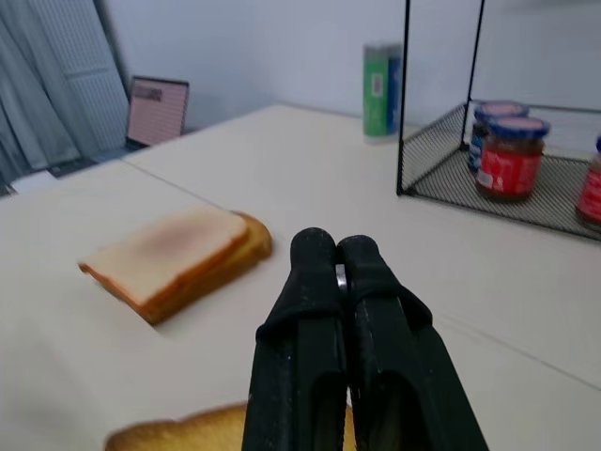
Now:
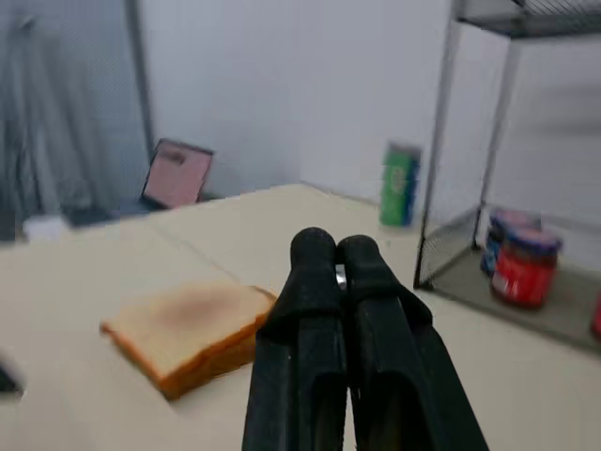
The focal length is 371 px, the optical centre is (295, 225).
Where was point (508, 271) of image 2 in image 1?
[493, 165]
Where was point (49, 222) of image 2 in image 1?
[37, 176]
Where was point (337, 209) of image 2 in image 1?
[321, 126]
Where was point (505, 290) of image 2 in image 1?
[491, 185]
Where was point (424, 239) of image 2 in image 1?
[403, 141]
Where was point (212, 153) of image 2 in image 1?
[187, 84]
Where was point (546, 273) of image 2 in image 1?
[532, 162]
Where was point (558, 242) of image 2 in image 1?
[544, 126]
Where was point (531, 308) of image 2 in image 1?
[517, 200]
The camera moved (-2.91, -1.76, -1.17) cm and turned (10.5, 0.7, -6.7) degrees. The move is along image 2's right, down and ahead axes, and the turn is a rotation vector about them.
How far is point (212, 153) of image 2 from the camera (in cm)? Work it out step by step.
In image 1: (187, 84)
Lens distortion: small
Without the rotation = (187, 84) rotated by (-10.5, -0.7, 6.7) degrees = (200, 146)
Disparity in x = 200 − 212 = -12 px
Pixels from centre = 200 − 295 = -95 px
Depth = (focal length × move right − pixels from centre × move ahead) ÷ disparity = (371 × (-2.91) − (-95) × (-1.17)) ÷ (-12) = (-1079.61 − 111.15) ÷ (-12) = -1190.76 ÷ (-12) = 99.2 cm
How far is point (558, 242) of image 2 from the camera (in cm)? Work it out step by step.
In image 1: (544, 126)
Lens distortion: small
Without the rotation = (544, 126) rotated by (-10.5, -0.7, 6.7) degrees = (537, 225)
Disparity in x = 537 − 558 = -21 px
Pixels from centre = 537 − 295 = 242 px
Depth = (focal length × move right − pixels from centre × move ahead) ÷ disparity = (371 × (-2.91) − 242 × (-1.17)) ÷ (-21) = (-1079.61 − (-283.14)) ÷ (-21) = -796.47 ÷ (-21) = 37.9 cm
